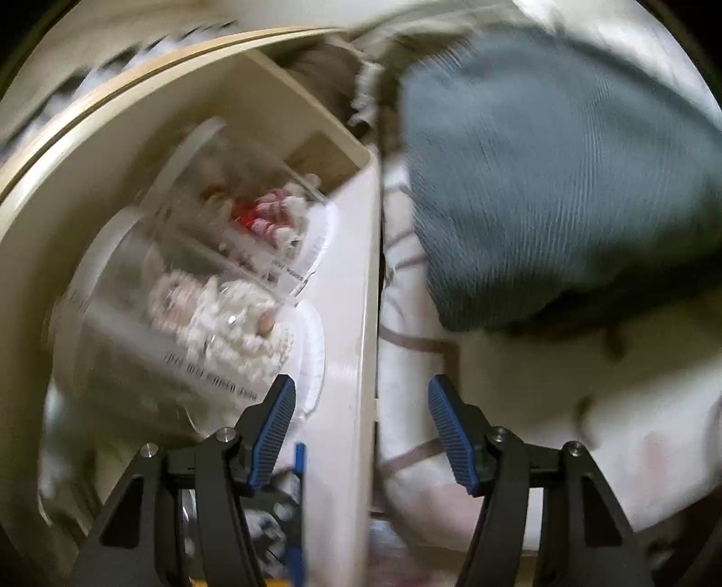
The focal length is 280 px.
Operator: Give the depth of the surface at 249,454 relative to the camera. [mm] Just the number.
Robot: 68
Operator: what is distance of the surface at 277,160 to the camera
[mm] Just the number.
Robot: 371
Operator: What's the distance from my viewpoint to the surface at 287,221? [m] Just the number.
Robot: 0.361
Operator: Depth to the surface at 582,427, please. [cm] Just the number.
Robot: 10.9
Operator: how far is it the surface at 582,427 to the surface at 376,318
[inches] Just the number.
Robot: 8.2
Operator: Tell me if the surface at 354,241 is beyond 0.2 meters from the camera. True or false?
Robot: true
